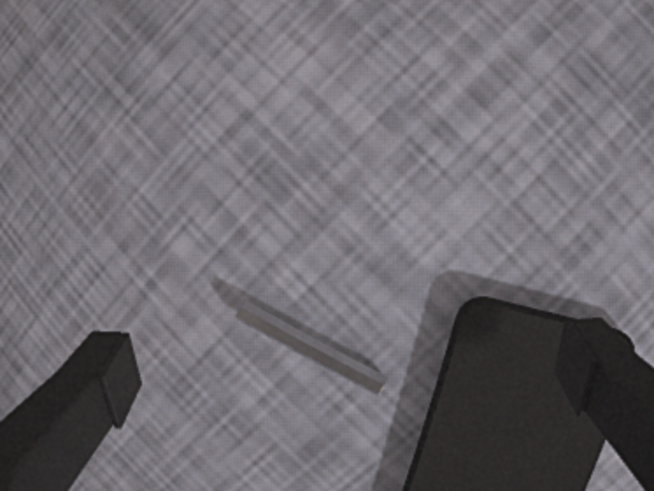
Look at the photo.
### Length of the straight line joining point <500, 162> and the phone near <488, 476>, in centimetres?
12.6

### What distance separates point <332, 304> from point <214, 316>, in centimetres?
5.0

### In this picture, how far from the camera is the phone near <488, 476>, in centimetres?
20.7

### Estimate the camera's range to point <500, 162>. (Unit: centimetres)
20.6

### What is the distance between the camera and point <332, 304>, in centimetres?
22.0

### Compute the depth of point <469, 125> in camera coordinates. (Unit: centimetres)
20.7

